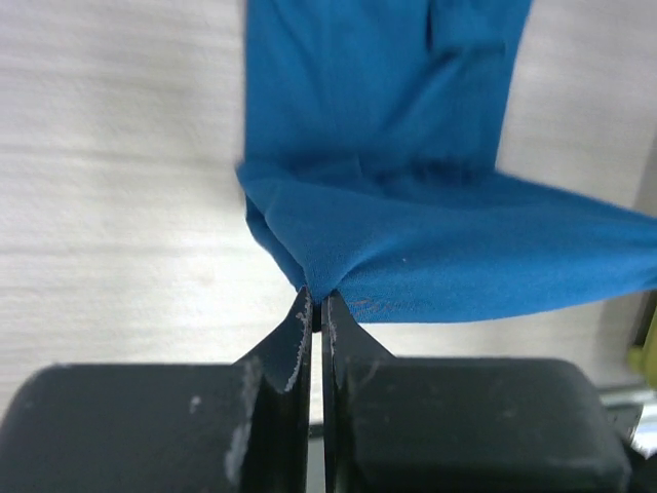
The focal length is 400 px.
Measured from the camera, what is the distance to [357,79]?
298mm

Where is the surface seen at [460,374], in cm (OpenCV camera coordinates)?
(1.1, 1.1, 3.4)

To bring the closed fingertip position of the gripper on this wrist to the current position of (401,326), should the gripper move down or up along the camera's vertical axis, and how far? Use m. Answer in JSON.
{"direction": "down", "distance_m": 0.054}

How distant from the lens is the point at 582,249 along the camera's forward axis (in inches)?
7.95

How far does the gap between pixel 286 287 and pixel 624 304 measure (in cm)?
40.9

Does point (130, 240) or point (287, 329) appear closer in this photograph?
point (287, 329)

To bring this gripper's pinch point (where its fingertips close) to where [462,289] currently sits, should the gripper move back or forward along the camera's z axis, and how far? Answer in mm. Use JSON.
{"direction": "forward", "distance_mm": 25}

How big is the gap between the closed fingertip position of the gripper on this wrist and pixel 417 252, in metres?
0.044

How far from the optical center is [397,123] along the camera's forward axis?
0.317m

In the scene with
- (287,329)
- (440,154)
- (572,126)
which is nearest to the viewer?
(287,329)

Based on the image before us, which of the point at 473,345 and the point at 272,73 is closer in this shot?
the point at 272,73

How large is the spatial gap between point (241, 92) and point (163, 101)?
0.052m

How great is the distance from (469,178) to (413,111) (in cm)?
7.6

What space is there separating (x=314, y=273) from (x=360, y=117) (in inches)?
8.07

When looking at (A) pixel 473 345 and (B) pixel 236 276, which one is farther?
(A) pixel 473 345

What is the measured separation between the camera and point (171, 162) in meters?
0.278

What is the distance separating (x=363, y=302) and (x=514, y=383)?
12.3cm

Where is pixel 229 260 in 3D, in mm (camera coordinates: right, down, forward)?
(-77, 9, 309)

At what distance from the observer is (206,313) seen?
0.315 meters

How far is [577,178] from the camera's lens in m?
0.396

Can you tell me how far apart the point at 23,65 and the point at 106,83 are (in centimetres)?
4.4

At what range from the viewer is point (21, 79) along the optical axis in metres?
0.240

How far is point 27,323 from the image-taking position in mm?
276

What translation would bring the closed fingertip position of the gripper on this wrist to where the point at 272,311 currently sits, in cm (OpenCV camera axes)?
(-4.3, 3.3, 18.2)

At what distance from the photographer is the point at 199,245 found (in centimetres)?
29.9

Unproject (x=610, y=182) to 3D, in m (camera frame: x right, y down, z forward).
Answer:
(0.290, -0.069, 0.411)

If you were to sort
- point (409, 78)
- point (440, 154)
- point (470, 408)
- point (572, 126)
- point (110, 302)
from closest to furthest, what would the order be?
point (470, 408) → point (110, 302) → point (409, 78) → point (440, 154) → point (572, 126)
